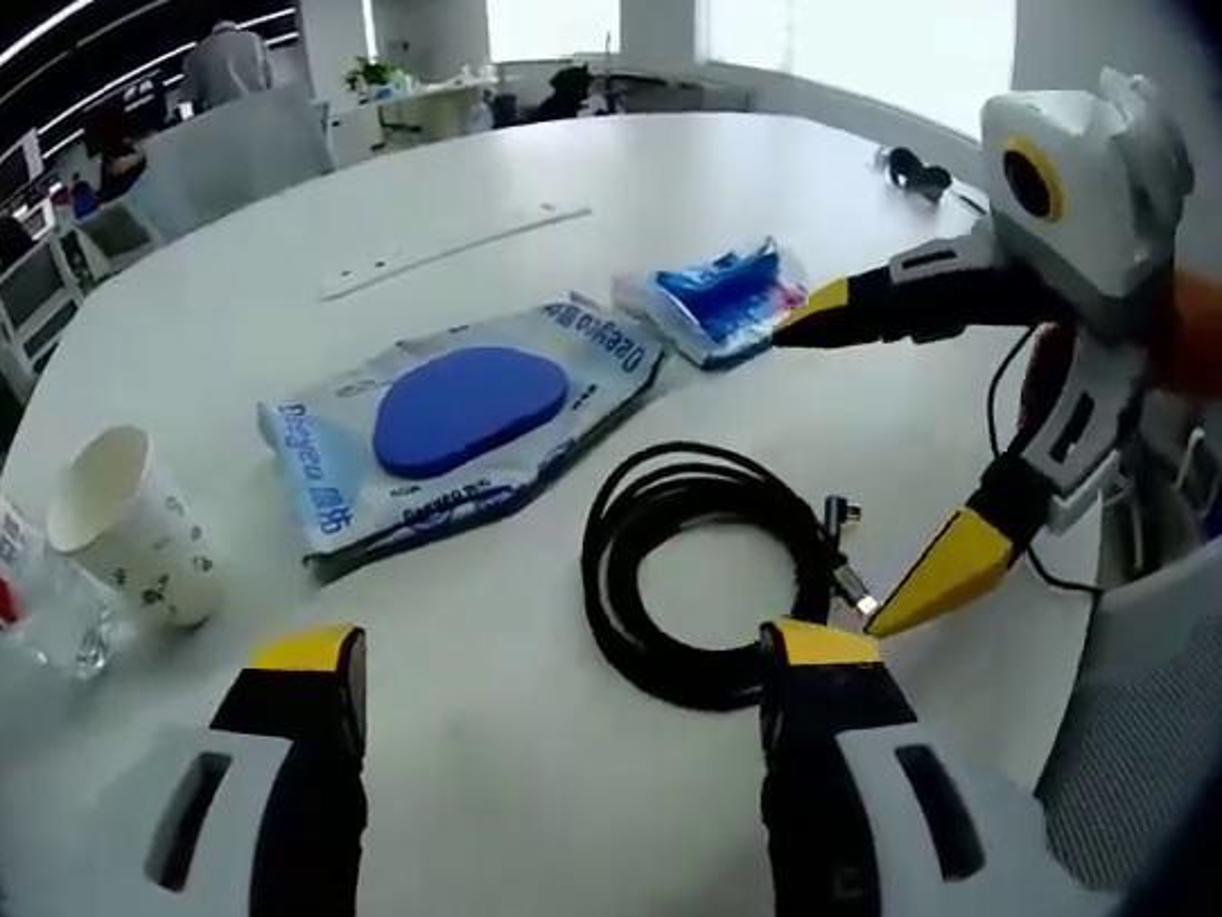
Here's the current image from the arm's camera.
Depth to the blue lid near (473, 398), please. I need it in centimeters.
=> 25.1 centimeters
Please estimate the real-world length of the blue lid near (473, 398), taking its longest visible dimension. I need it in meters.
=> 0.110 meters
